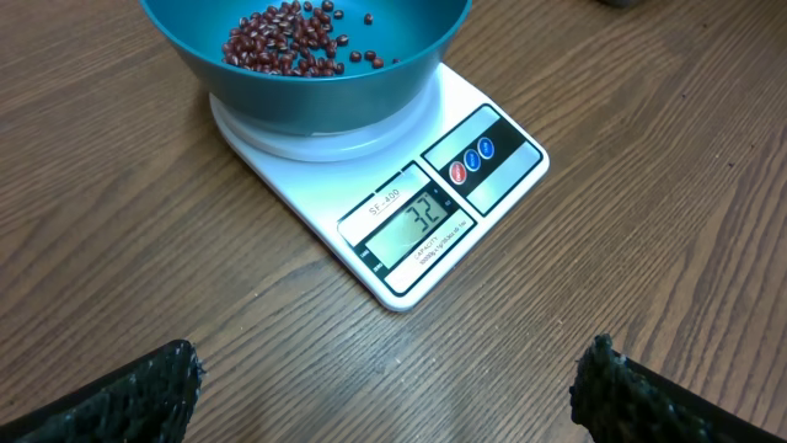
width of the display at pixel [419, 217]: 2 cm
distance from camera to the teal bowl at pixel [321, 105]: 18 cm
lens-to-display at pixel [419, 217] distance: 23 cm
